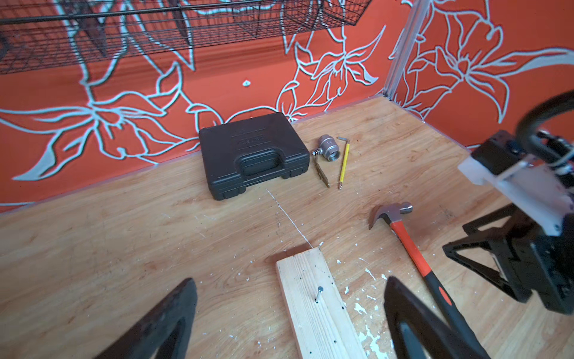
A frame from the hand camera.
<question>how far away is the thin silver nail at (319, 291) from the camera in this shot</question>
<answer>Approximately 10.2 inches</answer>
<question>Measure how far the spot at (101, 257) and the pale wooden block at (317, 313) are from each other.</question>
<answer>Approximately 15.6 inches</answer>
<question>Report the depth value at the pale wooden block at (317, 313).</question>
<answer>Approximately 11.3 inches</answer>
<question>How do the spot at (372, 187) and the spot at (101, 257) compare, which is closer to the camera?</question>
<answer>The spot at (101, 257)</answer>
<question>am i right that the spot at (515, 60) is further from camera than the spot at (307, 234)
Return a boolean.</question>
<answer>True</answer>
